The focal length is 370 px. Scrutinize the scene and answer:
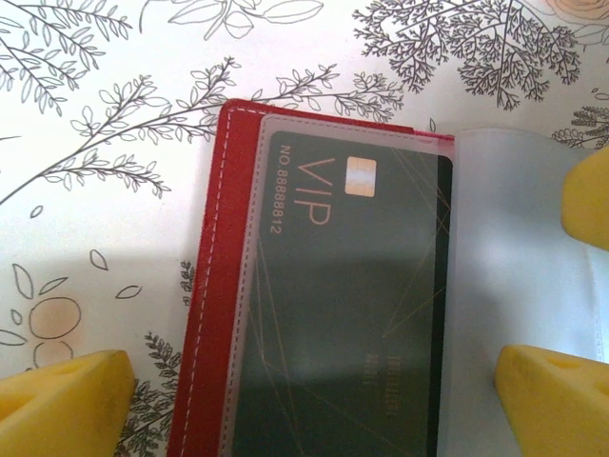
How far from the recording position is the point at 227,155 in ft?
0.348

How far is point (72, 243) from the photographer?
0.102 meters

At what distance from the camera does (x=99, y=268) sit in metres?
0.101

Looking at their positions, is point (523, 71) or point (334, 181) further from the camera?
point (523, 71)

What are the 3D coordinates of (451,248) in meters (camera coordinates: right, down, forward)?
(0.041, 0.005, 0.104)

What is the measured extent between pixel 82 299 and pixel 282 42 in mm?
98

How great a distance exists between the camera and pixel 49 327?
9.7 centimetres

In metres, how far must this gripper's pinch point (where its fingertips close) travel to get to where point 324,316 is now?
0.012

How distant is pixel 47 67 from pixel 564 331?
16.9 cm

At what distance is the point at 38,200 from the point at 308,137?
0.078 m

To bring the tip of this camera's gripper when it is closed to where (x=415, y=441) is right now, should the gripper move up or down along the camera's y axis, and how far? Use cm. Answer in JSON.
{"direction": "down", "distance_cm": 2.0}

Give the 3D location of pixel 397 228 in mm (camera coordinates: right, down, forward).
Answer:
(25, 0, 105)

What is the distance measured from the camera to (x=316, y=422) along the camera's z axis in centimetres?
9.4

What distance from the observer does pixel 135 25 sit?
116mm

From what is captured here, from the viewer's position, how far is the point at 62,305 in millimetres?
98

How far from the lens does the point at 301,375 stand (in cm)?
9.5

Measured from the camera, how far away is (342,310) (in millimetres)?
99

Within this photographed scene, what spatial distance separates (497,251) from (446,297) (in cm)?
2.0

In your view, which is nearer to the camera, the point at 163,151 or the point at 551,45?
the point at 163,151

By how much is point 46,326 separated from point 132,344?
23 mm

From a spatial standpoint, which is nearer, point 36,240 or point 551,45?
point 36,240

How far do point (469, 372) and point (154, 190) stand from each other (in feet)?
0.331

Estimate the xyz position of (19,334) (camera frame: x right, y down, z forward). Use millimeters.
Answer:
(-75, 28, 96)

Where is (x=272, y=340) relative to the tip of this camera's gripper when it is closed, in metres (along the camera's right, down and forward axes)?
(-0.011, -0.005, 0.003)

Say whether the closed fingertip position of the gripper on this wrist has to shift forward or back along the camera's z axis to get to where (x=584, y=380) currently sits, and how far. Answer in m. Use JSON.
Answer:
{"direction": "back", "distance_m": 0.023}
